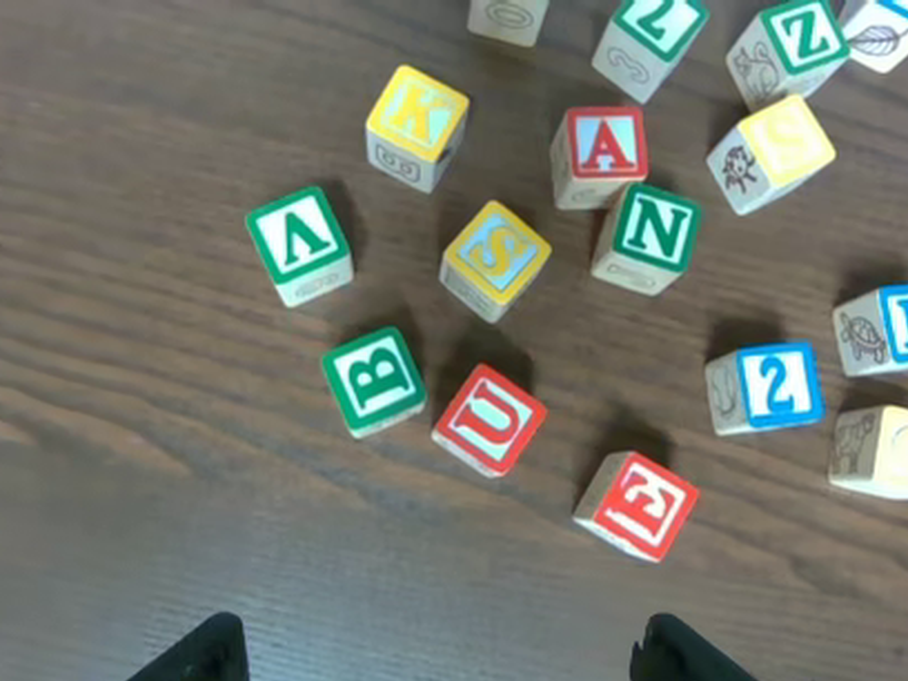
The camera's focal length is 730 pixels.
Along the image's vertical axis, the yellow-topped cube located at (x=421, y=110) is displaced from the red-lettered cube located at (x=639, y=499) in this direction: up.
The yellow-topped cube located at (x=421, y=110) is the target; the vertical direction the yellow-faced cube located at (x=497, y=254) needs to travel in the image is up.
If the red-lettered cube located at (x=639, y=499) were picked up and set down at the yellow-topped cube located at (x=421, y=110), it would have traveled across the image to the left.
